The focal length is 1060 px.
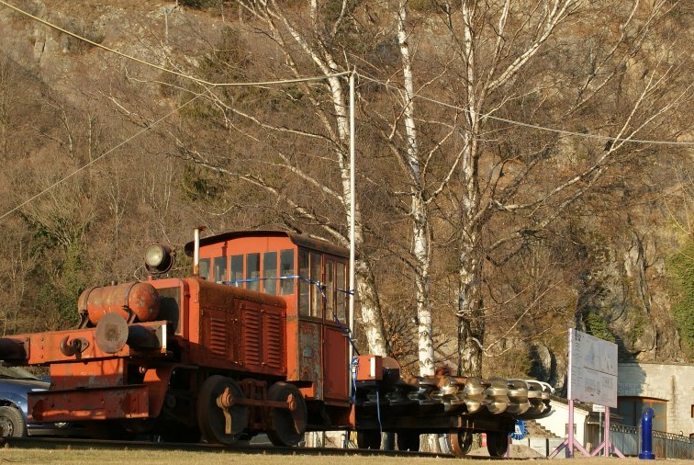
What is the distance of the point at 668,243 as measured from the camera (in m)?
52.1

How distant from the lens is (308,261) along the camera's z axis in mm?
17682

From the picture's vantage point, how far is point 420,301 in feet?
88.3

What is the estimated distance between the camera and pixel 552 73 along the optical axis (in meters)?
33.2

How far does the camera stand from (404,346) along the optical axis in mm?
36460

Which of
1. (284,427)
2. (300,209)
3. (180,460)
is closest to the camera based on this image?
(180,460)

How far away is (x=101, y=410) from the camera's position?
14945mm

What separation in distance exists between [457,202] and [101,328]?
16.5 meters

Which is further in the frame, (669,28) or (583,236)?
(583,236)

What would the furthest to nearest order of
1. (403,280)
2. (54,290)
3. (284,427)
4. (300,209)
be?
1. (54,290)
2. (403,280)
3. (300,209)
4. (284,427)

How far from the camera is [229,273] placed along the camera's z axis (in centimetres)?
1797

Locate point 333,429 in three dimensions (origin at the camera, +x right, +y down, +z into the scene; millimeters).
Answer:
(-231, 3433, 18544)

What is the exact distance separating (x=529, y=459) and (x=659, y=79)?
15070mm

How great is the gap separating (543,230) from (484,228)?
179 cm

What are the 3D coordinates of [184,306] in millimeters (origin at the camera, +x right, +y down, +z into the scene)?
(-2371, 1081, 15565)

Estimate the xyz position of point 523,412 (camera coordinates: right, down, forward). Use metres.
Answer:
(3.36, 3.42, 20.17)

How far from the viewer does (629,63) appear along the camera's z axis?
108 ft

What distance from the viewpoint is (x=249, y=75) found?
30.6m

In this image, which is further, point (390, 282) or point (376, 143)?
point (390, 282)

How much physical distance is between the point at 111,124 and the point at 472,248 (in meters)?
29.5

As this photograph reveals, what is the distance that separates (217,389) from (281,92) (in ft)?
56.5

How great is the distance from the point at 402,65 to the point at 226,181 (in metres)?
11.6
